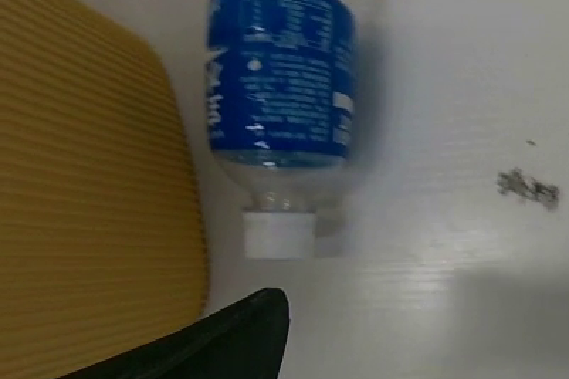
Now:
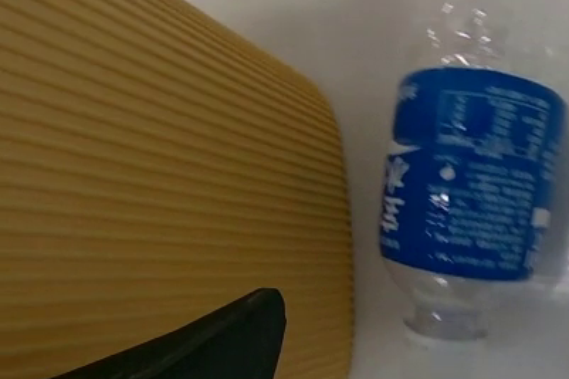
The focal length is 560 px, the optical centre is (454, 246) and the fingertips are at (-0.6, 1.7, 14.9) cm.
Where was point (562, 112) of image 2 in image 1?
[348, 17]
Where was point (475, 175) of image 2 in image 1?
[277, 63]
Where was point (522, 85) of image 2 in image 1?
out of view
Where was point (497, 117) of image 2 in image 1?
[289, 15]
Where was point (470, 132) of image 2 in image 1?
[268, 30]
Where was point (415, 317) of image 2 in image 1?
[252, 203]
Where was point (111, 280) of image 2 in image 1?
out of view
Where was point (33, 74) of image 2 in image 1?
out of view
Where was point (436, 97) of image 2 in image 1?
[236, 5]
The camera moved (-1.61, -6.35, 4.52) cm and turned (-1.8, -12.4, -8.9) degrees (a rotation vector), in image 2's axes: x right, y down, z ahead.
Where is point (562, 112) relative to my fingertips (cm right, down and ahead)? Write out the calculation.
In image 1: (348, 17)
Lens distortion: small
With the camera's turn undone = (348, 17) rotated by (1.8, 12.4, 8.9) degrees = (507, -6)
Shift in y = -6 - 112 = -118 px
Pixels from centre = -6 - 246 = -252 px
Depth = (focal length * move down - pixels from centre * move ahead) / shift = (560 * (-6.35) - (-252) * 4.52) / (-118) = (-3556 - (-1139.04)) / (-118) = -2416.96 / (-118) = 20.5 cm
Right of the camera = (x - centre x) * depth / focal length = (562 - 454) * 20.5 / 560 = 4.0 cm
Down from the camera = (y - centre y) * depth / focal length = (112 - 246) * 20.5 / 560 = -4.9 cm
From the fingertips = (right, down, depth) - fingertips = (4.0, -4.9, 20.5) - (-0.6, 1.7, 14.9) = (4.6, -6.6, 5.6) cm
Is that point where the fingertips would close? no
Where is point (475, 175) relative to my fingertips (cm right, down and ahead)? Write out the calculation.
In image 1: (277, 63)
Lens distortion: small
With the camera's turn undone = (277, 63) rotated by (1.8, 12.4, 8.9) degrees = (432, 35)
Shift in y = 35 - 175 = -140 px
Pixels from centre = 35 - 246 = -211 px
Depth = (focal length * move down - pixels from centre * move ahead) / shift = (560 * (-6.35) - (-211) * 4.52) / (-140) = (-3556 - (-953.72)) / (-140) = -2602.28 / (-140) = 18.6 cm
Right of the camera = (x - centre x) * depth / focal length = (475 - 454) * 18.6 / 560 = 0.7 cm
Down from the camera = (y - centre y) * depth / focal length = (175 - 246) * 18.6 / 560 = -2.4 cm
From the fingertips = (right, down, depth) - fingertips = (0.7, -2.4, 18.6) - (-0.6, 1.7, 14.9) = (1.3, -4.1, 3.7) cm
Is that point where the fingertips would close? no
